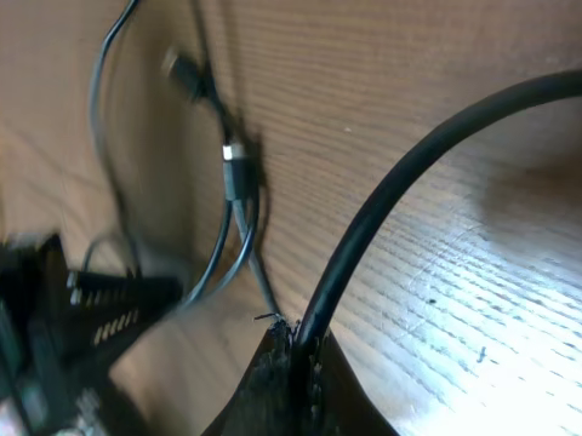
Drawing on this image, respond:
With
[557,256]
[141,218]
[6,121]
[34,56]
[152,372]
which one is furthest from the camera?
[6,121]

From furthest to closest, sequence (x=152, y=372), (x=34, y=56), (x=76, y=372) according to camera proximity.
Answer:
(x=34, y=56)
(x=152, y=372)
(x=76, y=372)

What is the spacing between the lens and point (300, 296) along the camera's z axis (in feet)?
0.629

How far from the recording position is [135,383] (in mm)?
356

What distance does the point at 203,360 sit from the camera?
10.44 inches

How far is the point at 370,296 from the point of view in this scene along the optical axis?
0.163 meters

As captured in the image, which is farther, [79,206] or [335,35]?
[79,206]

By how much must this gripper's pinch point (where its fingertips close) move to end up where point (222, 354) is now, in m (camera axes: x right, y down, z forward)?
(-0.043, 0.051, 0.152)

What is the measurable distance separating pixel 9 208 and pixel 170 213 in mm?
517

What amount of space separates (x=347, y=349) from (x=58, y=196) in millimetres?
397

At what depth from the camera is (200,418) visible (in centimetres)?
27.9

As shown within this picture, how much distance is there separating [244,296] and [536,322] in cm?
14.5

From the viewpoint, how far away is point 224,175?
0.221 m

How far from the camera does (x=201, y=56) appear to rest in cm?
22.0

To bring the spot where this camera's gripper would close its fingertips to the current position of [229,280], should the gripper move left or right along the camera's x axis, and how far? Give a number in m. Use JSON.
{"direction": "left", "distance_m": 0.035}

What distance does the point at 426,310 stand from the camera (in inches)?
5.76

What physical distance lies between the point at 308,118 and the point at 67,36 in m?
0.308

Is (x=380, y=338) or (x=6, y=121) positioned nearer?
(x=380, y=338)

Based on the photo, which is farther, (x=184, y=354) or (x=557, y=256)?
(x=184, y=354)

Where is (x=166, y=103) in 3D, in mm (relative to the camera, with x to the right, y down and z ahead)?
(-80, -74, 253)

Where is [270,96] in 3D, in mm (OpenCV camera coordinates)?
(-10, -58, 187)

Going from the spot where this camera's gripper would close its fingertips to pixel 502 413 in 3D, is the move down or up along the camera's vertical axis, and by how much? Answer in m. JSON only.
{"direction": "down", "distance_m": 0.032}

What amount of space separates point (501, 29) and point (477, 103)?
23mm

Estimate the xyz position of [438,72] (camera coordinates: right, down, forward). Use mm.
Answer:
(49, -49, 132)

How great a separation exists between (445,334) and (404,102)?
0.085m

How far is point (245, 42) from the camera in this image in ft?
0.638

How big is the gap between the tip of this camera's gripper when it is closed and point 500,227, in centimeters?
8.0
